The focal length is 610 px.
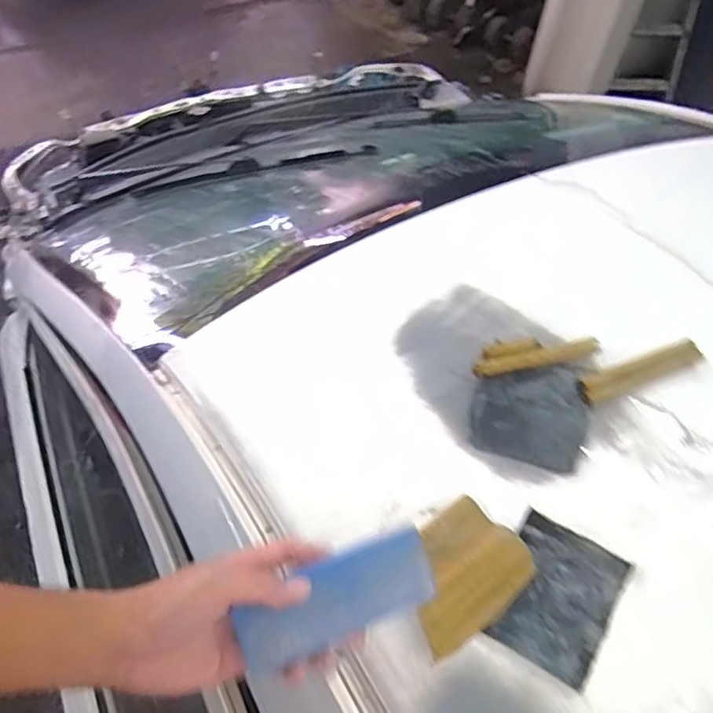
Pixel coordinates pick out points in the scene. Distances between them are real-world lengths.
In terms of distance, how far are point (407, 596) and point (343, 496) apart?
15.0 centimetres

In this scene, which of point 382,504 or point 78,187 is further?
point 78,187

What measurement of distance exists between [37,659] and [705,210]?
86.4 centimetres

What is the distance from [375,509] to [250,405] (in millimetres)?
185

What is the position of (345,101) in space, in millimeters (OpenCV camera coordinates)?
(-28, -685, 1643)

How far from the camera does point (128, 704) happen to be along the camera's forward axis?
0.88 m

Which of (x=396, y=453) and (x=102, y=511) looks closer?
(x=396, y=453)

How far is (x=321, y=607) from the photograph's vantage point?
1.410 feet

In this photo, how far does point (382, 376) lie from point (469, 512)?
179 millimetres

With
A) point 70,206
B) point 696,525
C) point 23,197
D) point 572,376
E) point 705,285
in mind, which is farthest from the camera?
point 23,197

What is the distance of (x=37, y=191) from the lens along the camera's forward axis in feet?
5.02

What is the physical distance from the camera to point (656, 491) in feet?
1.83

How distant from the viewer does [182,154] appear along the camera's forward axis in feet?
5.03

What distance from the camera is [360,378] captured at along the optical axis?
0.65 metres

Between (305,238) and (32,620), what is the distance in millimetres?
774

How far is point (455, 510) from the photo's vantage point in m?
0.54

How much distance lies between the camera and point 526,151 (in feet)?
3.32

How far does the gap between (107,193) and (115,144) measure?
0.42 meters

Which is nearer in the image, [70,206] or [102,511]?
[102,511]

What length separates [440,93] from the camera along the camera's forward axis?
5.573 feet

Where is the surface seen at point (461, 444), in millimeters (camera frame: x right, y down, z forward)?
(103, 86, 598)

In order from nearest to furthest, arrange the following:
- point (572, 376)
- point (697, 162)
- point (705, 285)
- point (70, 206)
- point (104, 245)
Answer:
point (572, 376) < point (705, 285) < point (697, 162) < point (104, 245) < point (70, 206)

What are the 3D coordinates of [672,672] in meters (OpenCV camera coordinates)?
(0.242, 0.242, 0.469)
